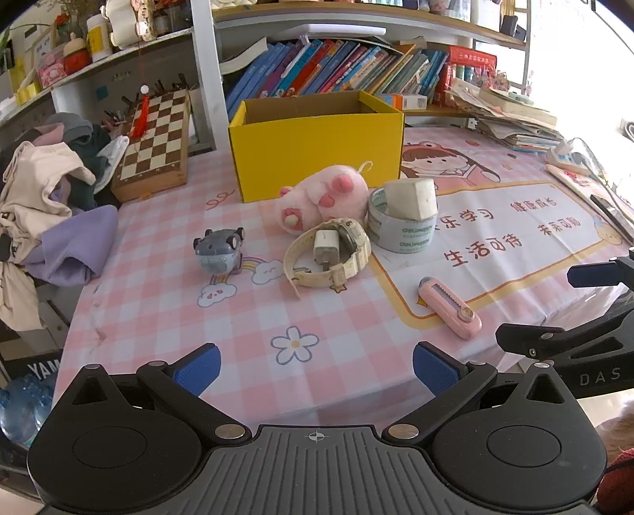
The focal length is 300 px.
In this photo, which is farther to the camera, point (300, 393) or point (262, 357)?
point (262, 357)

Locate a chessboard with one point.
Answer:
(157, 139)

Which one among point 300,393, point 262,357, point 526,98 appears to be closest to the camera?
point 300,393

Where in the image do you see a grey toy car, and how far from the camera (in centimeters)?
(220,250), 27.2 centimeters

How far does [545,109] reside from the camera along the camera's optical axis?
1.752 feet

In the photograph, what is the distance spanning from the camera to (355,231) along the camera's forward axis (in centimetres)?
28.2

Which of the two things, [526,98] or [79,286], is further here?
[526,98]

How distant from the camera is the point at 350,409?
214 millimetres

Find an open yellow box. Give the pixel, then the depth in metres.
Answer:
(317, 147), 0.374 metres

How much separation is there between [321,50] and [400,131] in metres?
0.42

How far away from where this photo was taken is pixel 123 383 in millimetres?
78

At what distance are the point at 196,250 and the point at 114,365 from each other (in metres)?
0.14

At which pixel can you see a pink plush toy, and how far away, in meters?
(323, 196), 0.307 meters

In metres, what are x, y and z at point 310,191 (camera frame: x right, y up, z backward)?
(-0.008, 0.089, -0.314)

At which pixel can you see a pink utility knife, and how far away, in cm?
[450, 307], 24.7 cm

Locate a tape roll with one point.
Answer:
(400, 230)

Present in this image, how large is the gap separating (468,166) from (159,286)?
1.848ft

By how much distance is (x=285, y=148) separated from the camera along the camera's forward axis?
14.51 inches

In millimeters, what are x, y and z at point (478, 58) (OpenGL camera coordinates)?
(523, 699, -662)

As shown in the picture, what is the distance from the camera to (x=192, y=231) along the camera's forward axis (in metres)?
0.38

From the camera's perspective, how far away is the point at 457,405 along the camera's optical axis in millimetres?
66

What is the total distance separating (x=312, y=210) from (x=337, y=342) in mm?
148

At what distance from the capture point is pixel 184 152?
491 mm
